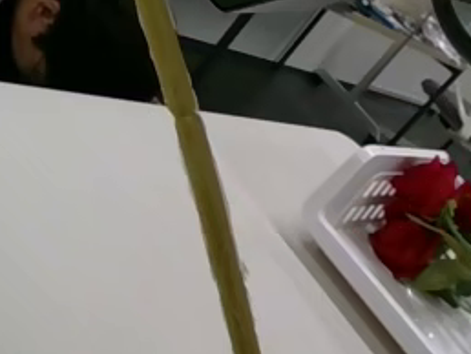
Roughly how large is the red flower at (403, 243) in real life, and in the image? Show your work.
True size ≈ 6.2 cm
Endpoints: (385, 225), (425, 265)
Size in pixels = √((425 − 385)² + (265 − 225)²) = 57 px
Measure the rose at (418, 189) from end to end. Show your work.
True size ≈ 6.6 cm
Endpoints: (396, 190), (456, 188)
Size in pixels = √((456 − 396)² + (190 − 188)²) = 60 px
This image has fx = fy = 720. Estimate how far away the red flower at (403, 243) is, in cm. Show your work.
Depth = focal length × true size ÷ size in pixels = 720 × 6.2 ÷ 57 = 78.3 cm
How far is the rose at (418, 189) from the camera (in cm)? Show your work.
Depth = focal length × true size ÷ size in pixels = 720 × 6.6 ÷ 60 = 79.2 cm
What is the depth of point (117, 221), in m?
0.569
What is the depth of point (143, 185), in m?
0.634
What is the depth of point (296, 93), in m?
3.659
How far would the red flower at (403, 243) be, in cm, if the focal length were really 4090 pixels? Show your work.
Depth = focal length × true size ÷ size in pixels = 4090 × 6.2 ÷ 57 = 444.9 cm
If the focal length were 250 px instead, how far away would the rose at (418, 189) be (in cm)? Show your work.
Depth = focal length × true size ÷ size in pixels = 250 × 6.6 ÷ 60 = 27.5 cm
